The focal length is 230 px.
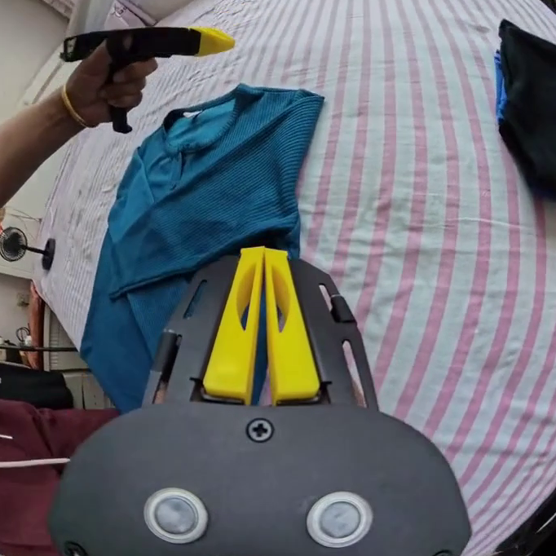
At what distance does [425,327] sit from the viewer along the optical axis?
231 millimetres

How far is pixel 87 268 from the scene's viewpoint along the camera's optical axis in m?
0.679

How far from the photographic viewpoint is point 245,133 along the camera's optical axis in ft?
1.240

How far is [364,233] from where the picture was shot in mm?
277

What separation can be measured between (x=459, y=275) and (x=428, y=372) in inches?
4.51

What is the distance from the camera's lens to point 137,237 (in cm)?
48.3

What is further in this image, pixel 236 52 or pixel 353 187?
pixel 236 52

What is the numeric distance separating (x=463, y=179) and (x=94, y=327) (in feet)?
3.060

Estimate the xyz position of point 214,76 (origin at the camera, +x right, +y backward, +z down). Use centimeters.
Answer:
(-16.9, -46.0, -55.3)

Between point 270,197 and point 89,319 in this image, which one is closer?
point 270,197

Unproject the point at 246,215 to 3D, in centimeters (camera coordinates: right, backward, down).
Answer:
(-4.9, -34.5, -9.7)

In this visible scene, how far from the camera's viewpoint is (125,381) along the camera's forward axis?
459 mm

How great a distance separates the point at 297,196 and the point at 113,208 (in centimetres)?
61.8

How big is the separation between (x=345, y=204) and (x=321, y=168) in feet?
0.227

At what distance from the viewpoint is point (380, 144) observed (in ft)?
0.885

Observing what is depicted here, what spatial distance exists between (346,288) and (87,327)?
802 millimetres

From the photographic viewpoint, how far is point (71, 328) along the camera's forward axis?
704 mm

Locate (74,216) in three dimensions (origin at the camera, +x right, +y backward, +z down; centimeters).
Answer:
(-102.7, -84.2, -28.5)

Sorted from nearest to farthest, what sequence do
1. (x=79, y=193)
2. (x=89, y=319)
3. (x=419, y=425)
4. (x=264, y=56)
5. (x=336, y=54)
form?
(x=419, y=425) → (x=336, y=54) → (x=264, y=56) → (x=89, y=319) → (x=79, y=193)

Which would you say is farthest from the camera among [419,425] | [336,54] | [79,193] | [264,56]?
[79,193]

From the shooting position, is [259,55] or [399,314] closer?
[399,314]

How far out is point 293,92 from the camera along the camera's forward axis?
0.328 metres

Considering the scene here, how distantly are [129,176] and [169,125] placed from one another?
20.6 cm
